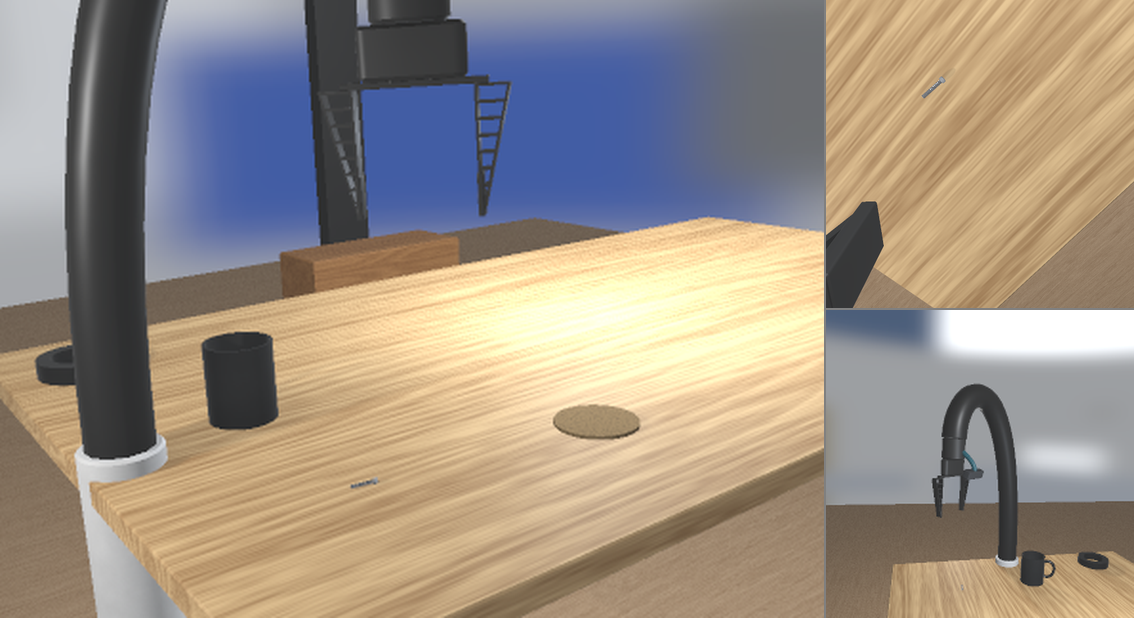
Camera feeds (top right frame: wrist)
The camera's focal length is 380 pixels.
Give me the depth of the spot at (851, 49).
35.8 cm, roughly.
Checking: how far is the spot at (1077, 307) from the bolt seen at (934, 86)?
Approximately 136.9 cm.
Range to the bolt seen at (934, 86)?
Roughly 36.3 cm.
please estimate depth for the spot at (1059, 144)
The camera is 38.4 cm from the spot at (1059, 144).
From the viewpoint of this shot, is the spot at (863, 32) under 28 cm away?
no
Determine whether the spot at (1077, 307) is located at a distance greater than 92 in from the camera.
no
